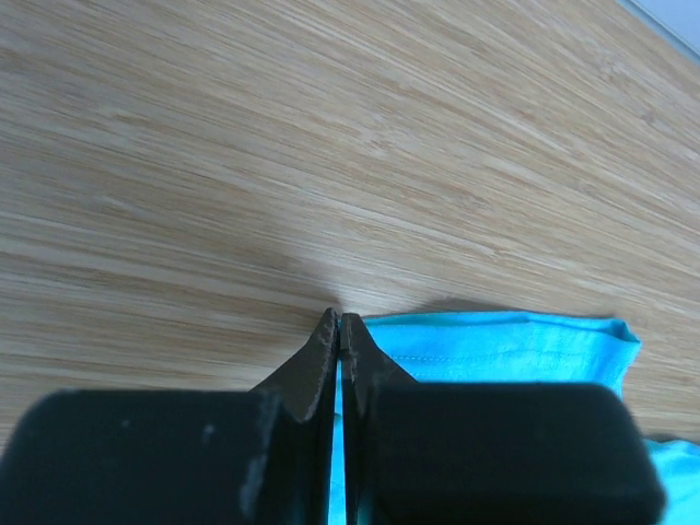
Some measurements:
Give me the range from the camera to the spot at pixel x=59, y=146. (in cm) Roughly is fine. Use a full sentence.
The camera sees the spot at pixel x=59, y=146 at a depth of 11 cm.

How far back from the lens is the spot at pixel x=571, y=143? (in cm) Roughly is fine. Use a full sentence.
The spot at pixel x=571, y=143 sits 18 cm from the camera.

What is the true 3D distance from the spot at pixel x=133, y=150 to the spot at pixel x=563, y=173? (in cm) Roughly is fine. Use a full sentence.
The distance separating the spot at pixel x=133, y=150 and the spot at pixel x=563, y=173 is roughly 16 cm.

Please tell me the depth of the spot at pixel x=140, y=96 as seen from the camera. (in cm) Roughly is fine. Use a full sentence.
The spot at pixel x=140, y=96 appears at a camera distance of 12 cm.

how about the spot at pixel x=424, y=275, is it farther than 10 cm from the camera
Yes

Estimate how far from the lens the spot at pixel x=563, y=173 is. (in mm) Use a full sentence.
From the viewpoint of this photo, the spot at pixel x=563, y=173 is 179 mm away.

